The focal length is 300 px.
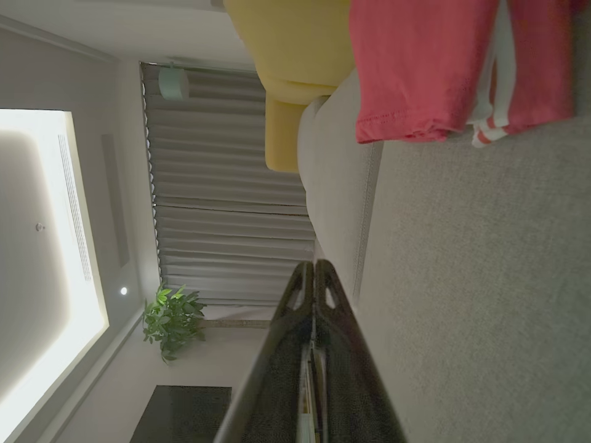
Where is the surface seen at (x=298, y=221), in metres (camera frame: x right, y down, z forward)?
(0.045, -0.001, 3.922)

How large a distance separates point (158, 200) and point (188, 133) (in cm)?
89.9

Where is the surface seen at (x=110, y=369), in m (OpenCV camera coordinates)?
(-1.910, 1.527, 3.065)

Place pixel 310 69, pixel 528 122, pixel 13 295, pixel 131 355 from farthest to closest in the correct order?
pixel 131 355 → pixel 13 295 → pixel 310 69 → pixel 528 122

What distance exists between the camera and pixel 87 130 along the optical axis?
3.008 metres

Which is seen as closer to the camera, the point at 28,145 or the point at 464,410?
the point at 464,410

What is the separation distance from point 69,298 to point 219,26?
2.660 meters

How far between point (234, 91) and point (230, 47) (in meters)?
1.187

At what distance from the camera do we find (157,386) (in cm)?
278.6

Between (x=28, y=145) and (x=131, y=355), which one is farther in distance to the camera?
(x=131, y=355)

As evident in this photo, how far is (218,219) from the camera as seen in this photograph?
12.781 feet

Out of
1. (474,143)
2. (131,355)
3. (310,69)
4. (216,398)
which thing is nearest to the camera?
(474,143)

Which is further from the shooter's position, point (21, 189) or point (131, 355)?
point (131, 355)

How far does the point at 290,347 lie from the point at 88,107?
3683mm

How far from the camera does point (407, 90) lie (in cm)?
19.4

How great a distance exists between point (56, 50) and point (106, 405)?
119.87 inches

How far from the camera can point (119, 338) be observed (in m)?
3.495

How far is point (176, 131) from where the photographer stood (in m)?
3.595

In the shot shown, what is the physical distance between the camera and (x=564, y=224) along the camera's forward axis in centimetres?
11.9

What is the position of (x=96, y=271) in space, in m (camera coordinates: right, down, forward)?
(-2.017, 0.507, 3.122)

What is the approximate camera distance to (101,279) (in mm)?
3305

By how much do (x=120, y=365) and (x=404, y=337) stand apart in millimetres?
3735

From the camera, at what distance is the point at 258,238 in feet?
13.066
